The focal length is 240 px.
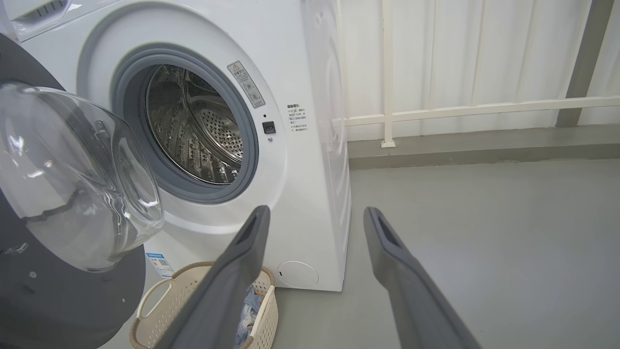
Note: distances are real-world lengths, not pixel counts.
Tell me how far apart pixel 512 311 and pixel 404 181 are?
2.043ft

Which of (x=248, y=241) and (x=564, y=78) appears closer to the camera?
(x=248, y=241)

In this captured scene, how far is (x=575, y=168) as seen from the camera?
3.019 feet

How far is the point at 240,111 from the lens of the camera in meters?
0.420

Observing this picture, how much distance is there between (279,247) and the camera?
0.546m

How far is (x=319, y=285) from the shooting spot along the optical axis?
22.95 inches

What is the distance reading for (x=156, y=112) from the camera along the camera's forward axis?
584 millimetres

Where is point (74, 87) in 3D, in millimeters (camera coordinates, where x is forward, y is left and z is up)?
(451, 461, 173)

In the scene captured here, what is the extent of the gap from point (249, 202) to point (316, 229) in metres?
0.158

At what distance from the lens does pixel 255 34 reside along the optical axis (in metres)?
0.342

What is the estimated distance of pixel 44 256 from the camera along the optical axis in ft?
0.742

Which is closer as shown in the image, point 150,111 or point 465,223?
point 150,111

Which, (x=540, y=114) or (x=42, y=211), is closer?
(x=42, y=211)

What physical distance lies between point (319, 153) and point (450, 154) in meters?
0.968

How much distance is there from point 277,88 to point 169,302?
1.792 ft

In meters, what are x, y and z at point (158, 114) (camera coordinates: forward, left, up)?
(0.601, 0.381, 0.152)

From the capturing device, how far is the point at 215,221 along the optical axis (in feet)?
1.883
